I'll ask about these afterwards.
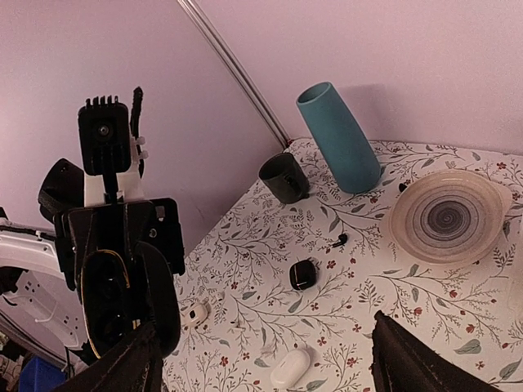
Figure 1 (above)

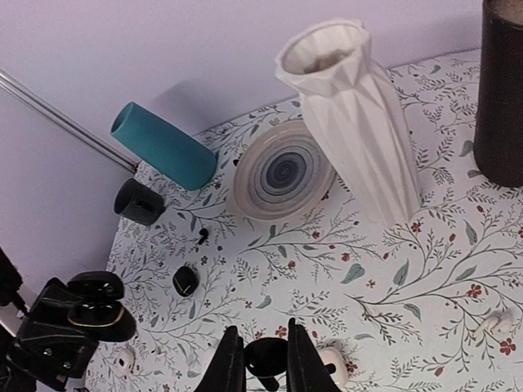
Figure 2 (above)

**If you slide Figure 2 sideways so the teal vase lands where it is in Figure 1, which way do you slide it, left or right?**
Right

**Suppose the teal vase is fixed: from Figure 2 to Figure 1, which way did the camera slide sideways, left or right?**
Left

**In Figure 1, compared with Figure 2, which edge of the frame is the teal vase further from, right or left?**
Left

